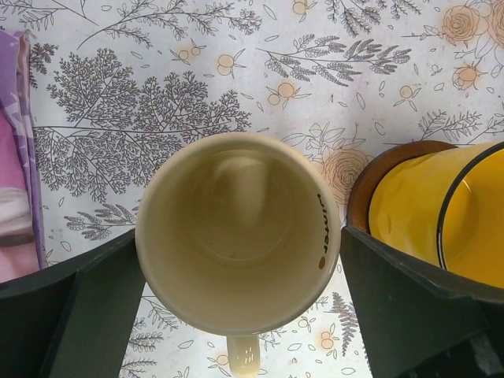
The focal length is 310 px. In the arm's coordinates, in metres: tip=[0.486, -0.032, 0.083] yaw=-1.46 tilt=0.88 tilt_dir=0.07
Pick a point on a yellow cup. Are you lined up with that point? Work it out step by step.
Yellow cup: pixel (436, 209)
Spot straight below the gripper: (244, 225)
Gap right in the picture ≈ 0.084 m
Gap up in the picture ≈ 0.012 m
Picture right, in the arm's axes = (cos(yaw), sin(yaw)) = (cos(-1.46), sin(-1.46)) = (0.111, -0.994)
Picture up, in the arm's axes = (-sin(yaw), cos(yaw)) = (0.994, 0.111)
Move = gap right * picture right + gap up * picture up = 0.084 * (0.111, -0.994) + 0.012 * (0.994, 0.111) = (0.021, -0.082) m
New position = tip + move = (0.486, -0.032) + (0.021, -0.082) = (0.507, -0.114) m
Length of the move = sqrt(0.021^2 + (-0.082)^2) = 0.085 m
Lined up (within 0.02 m)? 0.085 >= 0.02, so no
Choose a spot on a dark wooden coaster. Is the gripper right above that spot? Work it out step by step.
Dark wooden coaster: pixel (370, 177)
Spot straight below the gripper: (244, 225)
Gap right in the picture ≈ 0.089 m
Gap up in the picture ≈ 0.030 m
Picture right, in the arm's axes = (cos(yaw), sin(yaw)) = (cos(-1.46), sin(-1.46)) = (0.111, -0.994)
Picture up, in the arm's axes = (-sin(yaw), cos(yaw)) = (0.994, 0.111)
Move = gap right * picture right + gap up * picture up = 0.089 * (0.111, -0.994) + 0.030 * (0.994, 0.111) = (0.040, -0.085) m
New position = tip + move = (0.486, -0.032) + (0.040, -0.085) = (0.526, -0.117) m
Length of the move = sqrt(0.040^2 + (-0.085)^2) = 0.094 m
Lined up (within 0.02 m)? 0.094 >= 0.02, so no
